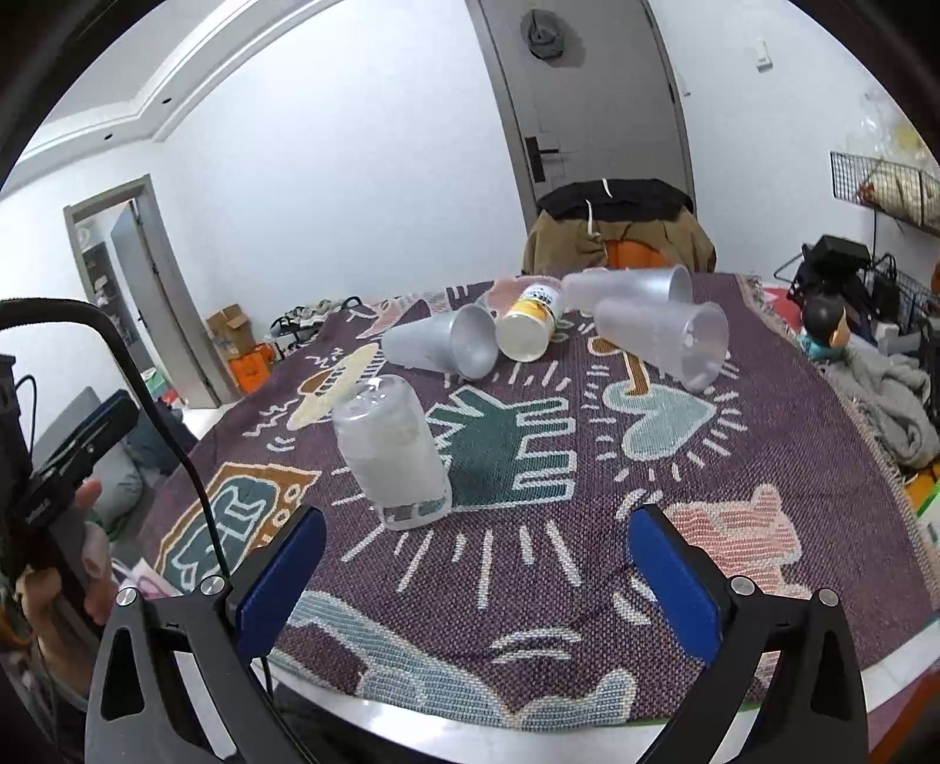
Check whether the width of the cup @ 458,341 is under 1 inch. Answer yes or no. No
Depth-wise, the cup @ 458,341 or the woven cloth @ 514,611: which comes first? Closer: the woven cloth
